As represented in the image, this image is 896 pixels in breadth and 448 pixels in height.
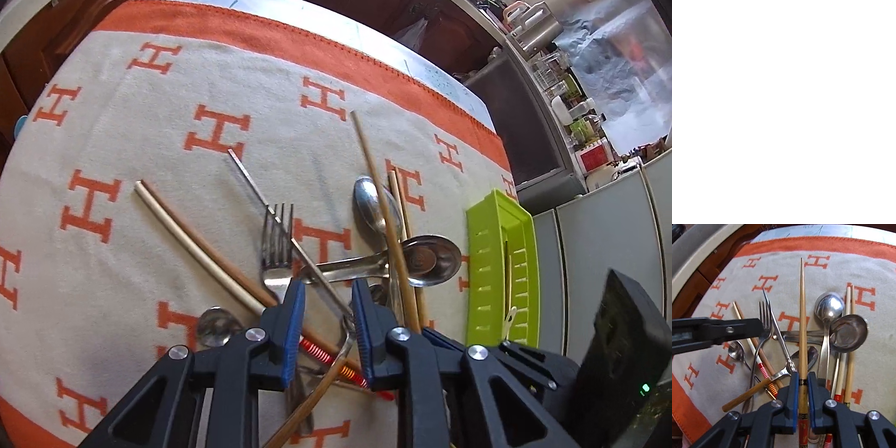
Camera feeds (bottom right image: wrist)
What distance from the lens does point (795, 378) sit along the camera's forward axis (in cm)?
10.7

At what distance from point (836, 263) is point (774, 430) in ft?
0.853

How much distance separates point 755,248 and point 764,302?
0.248m

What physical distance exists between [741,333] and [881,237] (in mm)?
382

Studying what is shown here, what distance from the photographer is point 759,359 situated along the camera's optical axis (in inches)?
7.20

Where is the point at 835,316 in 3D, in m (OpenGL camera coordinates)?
(0.063, 0.025, -0.164)

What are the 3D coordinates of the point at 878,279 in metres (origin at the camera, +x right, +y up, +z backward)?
(0.148, 0.094, -0.176)

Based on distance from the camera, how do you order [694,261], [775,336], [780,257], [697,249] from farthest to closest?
[697,249], [694,261], [780,257], [775,336]

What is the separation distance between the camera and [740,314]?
0.241m

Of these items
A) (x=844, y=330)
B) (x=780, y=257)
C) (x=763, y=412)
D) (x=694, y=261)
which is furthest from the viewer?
(x=694, y=261)

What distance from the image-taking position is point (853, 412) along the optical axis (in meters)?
0.067

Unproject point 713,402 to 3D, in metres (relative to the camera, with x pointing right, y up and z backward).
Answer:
(-0.118, -0.105, -0.191)

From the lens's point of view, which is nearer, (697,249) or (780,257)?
(780,257)

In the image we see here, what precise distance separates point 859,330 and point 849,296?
8.4cm

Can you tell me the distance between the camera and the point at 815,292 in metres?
0.206

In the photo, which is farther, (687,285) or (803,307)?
(687,285)

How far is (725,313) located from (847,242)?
306 mm

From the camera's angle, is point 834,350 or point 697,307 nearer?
point 834,350

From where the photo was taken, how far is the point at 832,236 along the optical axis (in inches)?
10.73

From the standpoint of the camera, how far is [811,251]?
259 mm

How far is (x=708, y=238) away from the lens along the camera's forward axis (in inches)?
14.89

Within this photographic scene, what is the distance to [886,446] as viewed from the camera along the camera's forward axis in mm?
35

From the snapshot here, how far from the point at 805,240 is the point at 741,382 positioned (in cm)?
33.6
